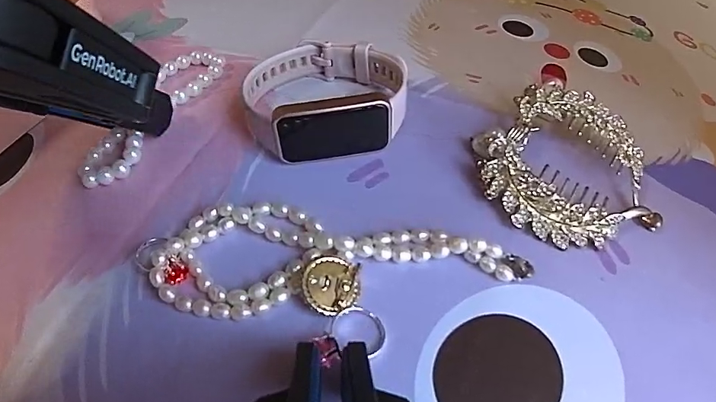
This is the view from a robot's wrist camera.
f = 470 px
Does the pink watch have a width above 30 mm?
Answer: Yes
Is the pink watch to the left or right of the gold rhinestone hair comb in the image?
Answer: Left
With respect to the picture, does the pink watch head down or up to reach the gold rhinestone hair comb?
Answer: Down
